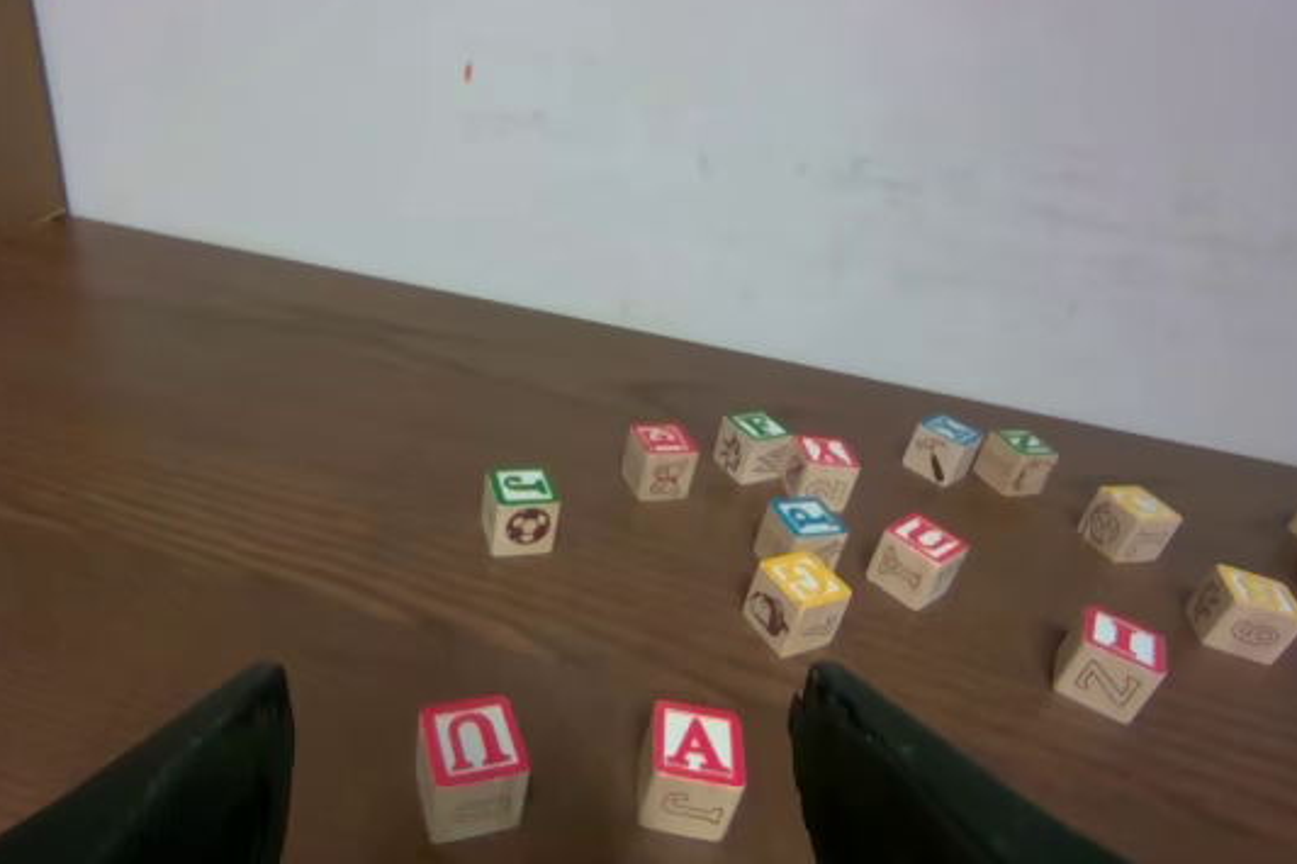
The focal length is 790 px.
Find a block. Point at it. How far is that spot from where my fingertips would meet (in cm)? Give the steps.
Where the fingertips would meet: pixel (531, 706), depth ~ 9.5 cm
Block: pixel (692, 770), depth ~ 25.2 cm
Ahead = object depth - fingertip depth = 25.2 - 9.5 = 15.7 cm
Right of the fingertips ~ 5.0 cm
Down from the fingertips ~ 7.6 cm
Distance = sqrt(ahead**2 + right**2 + down**2) = sqrt(15.7**2 + 5.0**2 + 7.6**2) = 18.1 cm
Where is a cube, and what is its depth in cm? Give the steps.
Location: (1244, 609)
Opposite edges: (1234, 652), (1260, 576)
Span in the image = sqrt((1260 - 1234)**2 + (652 - 576)**2) = 80 px
Actual span ~ 3.9 cm
Distance = focal length * actual span / span in the image = 790 * 3.9 / 80 = 38.5 cm
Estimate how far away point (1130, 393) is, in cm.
57.0
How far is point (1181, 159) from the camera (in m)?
0.49
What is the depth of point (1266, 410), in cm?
55.6
